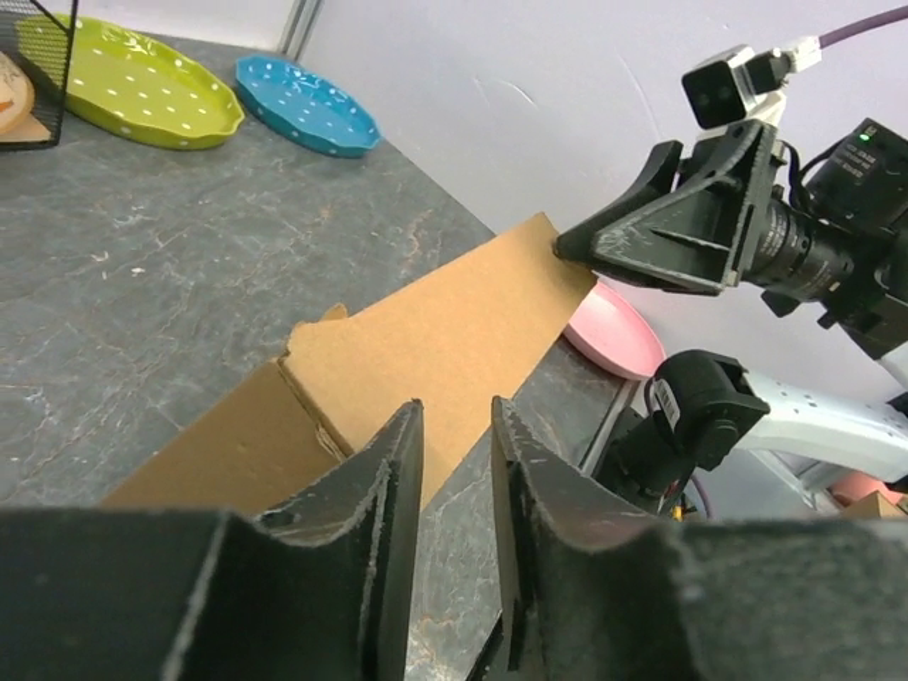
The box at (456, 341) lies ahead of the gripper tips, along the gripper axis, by 6.4 cm.
